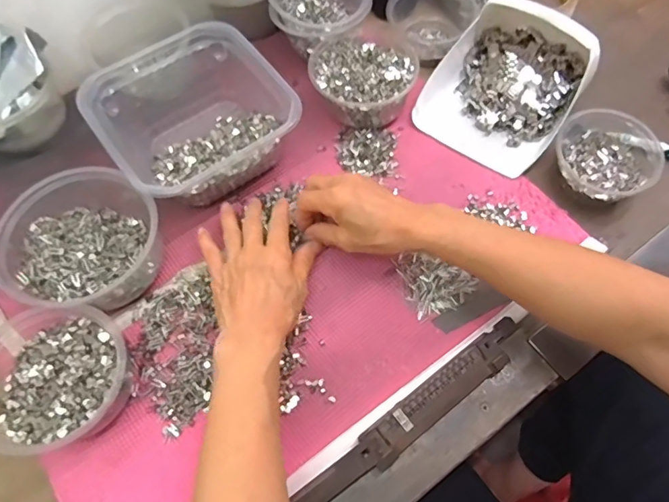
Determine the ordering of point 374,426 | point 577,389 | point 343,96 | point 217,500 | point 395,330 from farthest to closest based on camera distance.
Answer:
point 577,389 → point 343,96 → point 395,330 → point 374,426 → point 217,500

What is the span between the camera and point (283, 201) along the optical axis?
0.50 meters

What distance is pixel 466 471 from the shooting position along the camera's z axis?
59.7 centimetres

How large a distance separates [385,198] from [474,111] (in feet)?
0.67

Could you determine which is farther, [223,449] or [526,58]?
[526,58]

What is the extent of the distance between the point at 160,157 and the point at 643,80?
0.59 meters

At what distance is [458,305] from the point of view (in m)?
0.45

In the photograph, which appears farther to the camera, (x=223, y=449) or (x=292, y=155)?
(x=292, y=155)

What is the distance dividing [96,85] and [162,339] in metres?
0.26

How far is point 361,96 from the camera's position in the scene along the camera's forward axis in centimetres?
51.0

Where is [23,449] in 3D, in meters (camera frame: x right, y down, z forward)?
(-0.227, 0.147, 0.380)

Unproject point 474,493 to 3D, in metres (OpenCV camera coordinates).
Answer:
(0.177, 0.306, 0.576)

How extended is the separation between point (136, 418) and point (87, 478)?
2.19 inches

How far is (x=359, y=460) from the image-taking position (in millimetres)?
384

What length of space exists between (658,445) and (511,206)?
13.88 inches

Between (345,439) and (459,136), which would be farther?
(459,136)

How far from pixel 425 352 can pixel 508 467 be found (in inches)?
21.65

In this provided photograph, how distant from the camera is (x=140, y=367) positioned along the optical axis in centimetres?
45.2

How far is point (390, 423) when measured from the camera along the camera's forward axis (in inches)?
15.66

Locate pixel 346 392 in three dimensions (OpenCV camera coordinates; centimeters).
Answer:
(1.3, 12.7, 42.5)

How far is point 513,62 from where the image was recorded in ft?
1.73

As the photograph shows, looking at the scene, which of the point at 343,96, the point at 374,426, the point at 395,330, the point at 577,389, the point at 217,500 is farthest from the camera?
the point at 577,389

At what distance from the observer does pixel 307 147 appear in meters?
0.55
